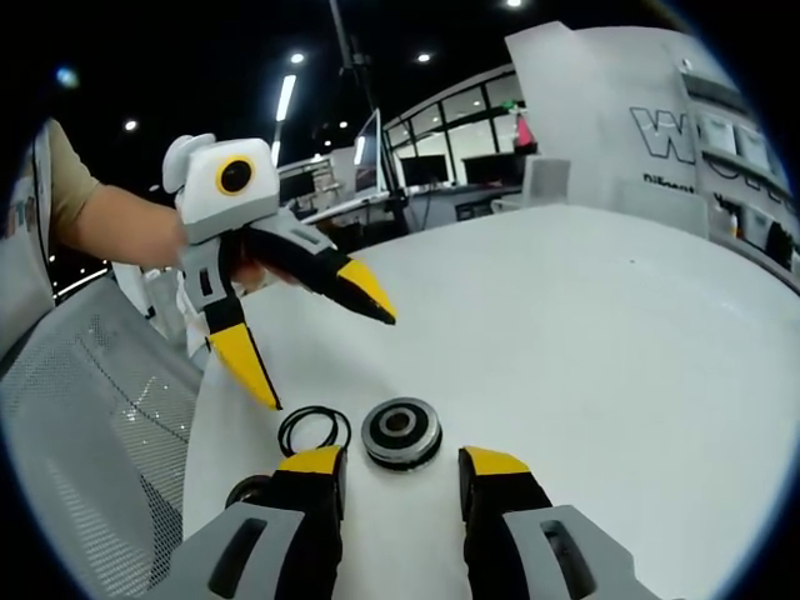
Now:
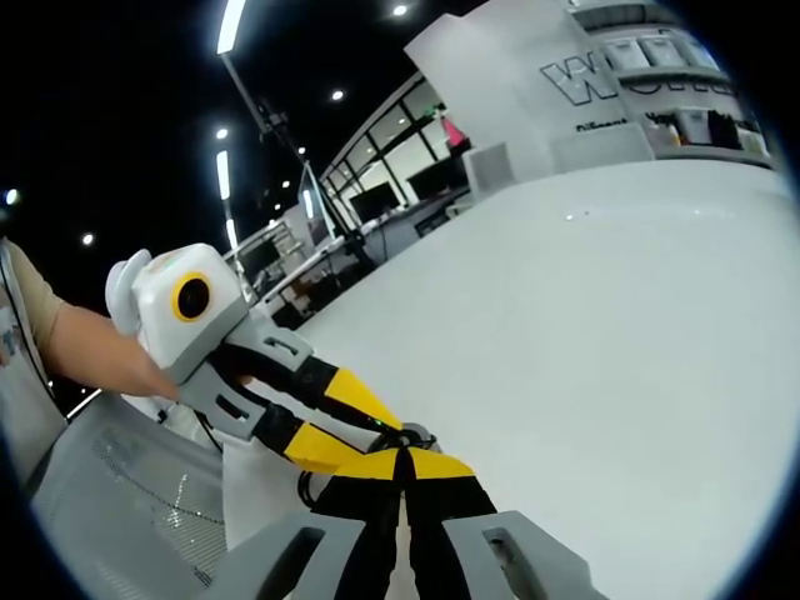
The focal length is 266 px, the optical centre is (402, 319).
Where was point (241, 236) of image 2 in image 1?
[283, 161]
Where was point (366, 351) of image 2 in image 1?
hidden
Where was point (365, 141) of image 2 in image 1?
[435, 110]
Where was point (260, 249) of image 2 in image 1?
[297, 178]
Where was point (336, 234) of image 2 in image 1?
[383, 187]
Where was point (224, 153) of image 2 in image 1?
[293, 77]
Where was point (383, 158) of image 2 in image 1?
[446, 131]
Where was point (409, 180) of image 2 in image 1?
[464, 161]
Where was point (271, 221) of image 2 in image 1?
[317, 155]
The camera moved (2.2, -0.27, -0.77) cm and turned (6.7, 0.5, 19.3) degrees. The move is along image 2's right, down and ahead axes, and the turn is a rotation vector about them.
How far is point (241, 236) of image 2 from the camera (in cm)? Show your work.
Same point in image 1: (283, 161)
Lens distortion: too large to triangulate
Depth by eye ≈ 391.9 cm
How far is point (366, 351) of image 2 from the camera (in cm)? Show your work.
Same point in image 1: hidden, so can't triangulate
Depth by eye ≈ 29.3 cm
